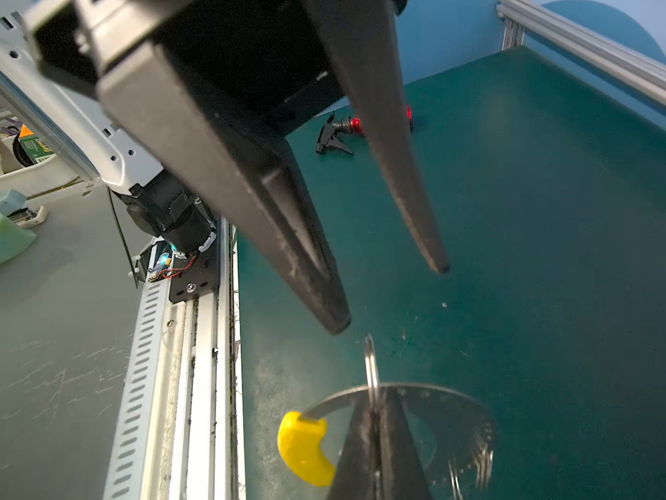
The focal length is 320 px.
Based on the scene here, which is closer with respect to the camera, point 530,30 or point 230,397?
point 230,397

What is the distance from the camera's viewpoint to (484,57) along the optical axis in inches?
26.24

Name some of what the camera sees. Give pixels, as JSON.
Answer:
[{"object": "keyring", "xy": [304, 449]}]

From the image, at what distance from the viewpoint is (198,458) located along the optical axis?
36.8 centimetres

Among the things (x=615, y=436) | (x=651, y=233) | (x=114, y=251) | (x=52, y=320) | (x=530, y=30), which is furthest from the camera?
(x=530, y=30)

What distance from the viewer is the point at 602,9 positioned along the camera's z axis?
474mm

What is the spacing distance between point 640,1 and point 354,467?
71.5 cm

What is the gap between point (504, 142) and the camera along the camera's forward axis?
0.504 metres

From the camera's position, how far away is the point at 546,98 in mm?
539

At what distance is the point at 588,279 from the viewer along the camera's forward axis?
348 millimetres

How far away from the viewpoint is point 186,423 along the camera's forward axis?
0.393 meters

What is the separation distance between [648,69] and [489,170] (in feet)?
0.851

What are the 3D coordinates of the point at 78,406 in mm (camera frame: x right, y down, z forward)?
(-300, 173, 438)

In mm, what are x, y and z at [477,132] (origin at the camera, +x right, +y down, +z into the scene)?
(264, -200, 534)

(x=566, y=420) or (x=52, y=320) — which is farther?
(x=52, y=320)

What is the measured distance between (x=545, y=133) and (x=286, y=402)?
1.804 feet

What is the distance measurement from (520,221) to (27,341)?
0.717m

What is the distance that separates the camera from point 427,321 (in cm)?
37.6
